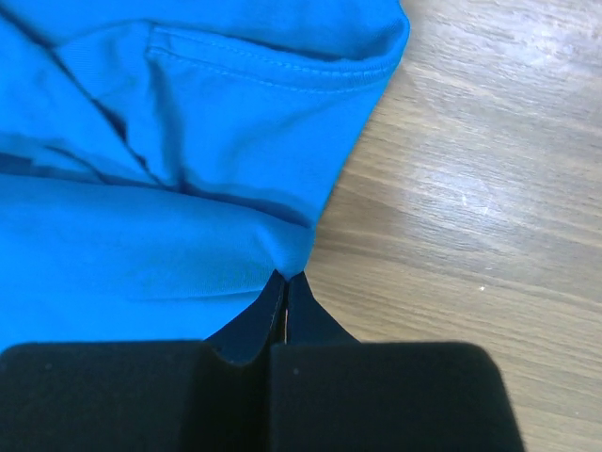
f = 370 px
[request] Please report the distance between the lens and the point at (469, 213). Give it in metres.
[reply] 0.141 metres
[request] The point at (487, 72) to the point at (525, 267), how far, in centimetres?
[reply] 7.9 centimetres
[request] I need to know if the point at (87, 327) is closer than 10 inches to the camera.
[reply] yes
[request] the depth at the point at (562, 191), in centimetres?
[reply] 13.0 centimetres
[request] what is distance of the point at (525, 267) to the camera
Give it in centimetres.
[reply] 14.9 centimetres
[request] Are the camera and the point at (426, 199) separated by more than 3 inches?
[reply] yes
